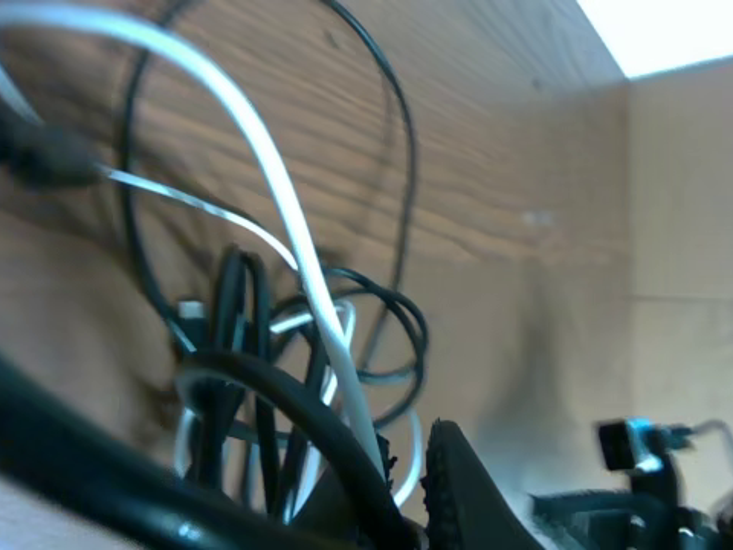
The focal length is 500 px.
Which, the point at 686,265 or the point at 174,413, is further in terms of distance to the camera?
the point at 686,265

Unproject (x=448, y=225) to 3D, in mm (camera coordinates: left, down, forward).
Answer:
(-61, -37, 366)

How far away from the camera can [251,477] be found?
0.222 m

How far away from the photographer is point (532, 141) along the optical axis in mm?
508

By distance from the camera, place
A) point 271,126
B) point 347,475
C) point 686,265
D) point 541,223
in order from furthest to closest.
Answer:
1. point 686,265
2. point 541,223
3. point 271,126
4. point 347,475

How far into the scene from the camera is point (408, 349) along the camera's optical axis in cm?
32.1

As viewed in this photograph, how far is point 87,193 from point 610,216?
0.784 meters

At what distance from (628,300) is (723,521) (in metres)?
0.578

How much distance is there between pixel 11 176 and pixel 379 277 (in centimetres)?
18.5

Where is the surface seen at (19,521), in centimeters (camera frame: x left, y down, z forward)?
(10.5, 7.5, 15.9)

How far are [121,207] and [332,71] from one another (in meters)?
0.141

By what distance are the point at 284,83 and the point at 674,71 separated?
2.959 feet

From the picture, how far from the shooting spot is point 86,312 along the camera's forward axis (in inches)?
6.87

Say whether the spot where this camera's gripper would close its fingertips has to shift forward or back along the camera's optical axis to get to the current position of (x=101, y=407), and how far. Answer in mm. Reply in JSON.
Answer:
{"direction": "forward", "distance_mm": 82}

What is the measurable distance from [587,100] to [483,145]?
377mm

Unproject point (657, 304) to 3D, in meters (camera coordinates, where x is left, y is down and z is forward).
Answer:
(-0.541, 0.055, 0.875)

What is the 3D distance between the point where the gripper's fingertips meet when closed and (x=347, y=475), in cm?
2.8

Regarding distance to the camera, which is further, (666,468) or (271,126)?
(666,468)

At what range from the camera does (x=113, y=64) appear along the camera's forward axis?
0.183 m

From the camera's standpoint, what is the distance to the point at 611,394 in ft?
2.511

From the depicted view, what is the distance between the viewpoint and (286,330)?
238 millimetres

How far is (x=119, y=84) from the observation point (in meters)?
0.185

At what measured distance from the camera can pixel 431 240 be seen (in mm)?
346

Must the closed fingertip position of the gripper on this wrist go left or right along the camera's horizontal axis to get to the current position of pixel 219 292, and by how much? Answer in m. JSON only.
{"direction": "left", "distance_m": 0.066}

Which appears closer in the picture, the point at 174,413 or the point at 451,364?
the point at 174,413

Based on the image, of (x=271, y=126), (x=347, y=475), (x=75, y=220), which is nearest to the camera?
(x=347, y=475)

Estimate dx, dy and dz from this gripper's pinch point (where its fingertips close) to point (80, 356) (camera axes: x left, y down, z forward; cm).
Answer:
(10.2, -0.7, 7.8)
